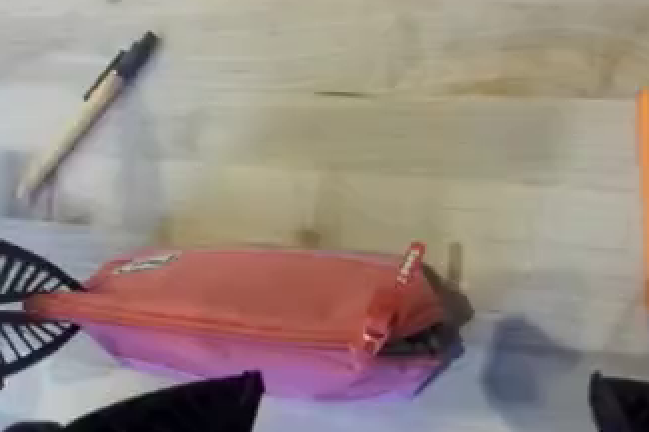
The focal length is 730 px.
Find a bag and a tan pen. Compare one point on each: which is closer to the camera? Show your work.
Bag: at (323, 321), depth ≈ 34.7 cm
Tan pen: at (123, 67), depth ≈ 46.2 cm
Depths: 34.7 < 46.2
Closer to the camera: bag
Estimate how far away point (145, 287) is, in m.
0.390
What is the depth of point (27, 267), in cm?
39.3
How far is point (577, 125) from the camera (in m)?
0.380
